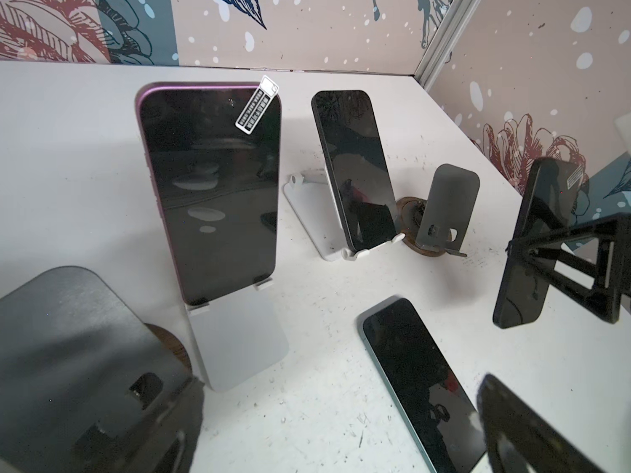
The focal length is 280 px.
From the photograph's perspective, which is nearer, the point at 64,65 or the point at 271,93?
the point at 271,93

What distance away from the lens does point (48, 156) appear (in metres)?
0.299

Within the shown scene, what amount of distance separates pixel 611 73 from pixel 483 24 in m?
0.260

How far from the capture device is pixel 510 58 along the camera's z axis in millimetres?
536

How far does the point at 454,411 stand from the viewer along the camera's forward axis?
26.5cm

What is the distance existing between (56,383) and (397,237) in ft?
0.853

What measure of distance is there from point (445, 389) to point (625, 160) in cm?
49.5

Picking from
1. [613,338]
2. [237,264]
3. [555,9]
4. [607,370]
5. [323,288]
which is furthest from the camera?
[555,9]

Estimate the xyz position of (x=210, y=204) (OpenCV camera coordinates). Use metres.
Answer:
(-0.063, -0.018, 0.177)

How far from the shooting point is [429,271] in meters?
0.356

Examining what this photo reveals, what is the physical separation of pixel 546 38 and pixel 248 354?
0.689 meters

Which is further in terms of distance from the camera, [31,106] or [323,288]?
[31,106]

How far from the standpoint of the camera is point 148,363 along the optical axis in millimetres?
175

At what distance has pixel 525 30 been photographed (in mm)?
504

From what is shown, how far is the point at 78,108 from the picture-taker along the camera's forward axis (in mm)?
339

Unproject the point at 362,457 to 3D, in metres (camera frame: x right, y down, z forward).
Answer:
(0.039, 0.166, 0.233)

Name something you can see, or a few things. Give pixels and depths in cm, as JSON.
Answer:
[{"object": "purple phone", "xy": [212, 189], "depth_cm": 17.1}, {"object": "empty dark stand", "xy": [46, 363], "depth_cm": 14.9}, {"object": "black phone", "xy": [352, 167], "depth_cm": 27.4}]

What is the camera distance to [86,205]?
283mm
